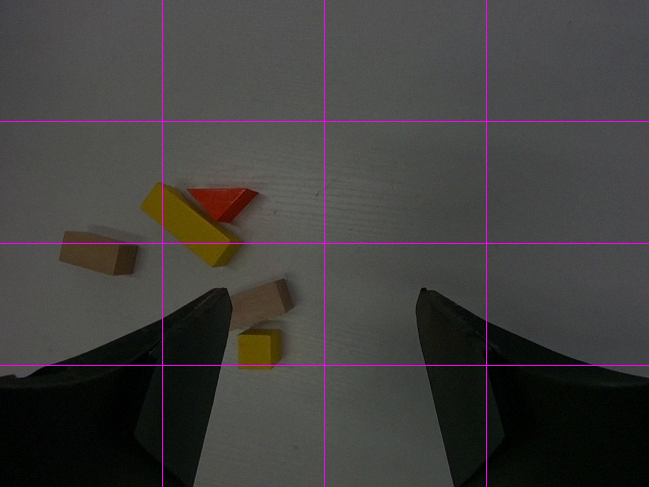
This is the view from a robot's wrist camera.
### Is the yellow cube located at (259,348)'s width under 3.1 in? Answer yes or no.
yes

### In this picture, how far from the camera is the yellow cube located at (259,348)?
11.2 in

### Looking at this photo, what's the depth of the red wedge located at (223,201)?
11.4 in

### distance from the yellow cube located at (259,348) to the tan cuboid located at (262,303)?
1.3 in

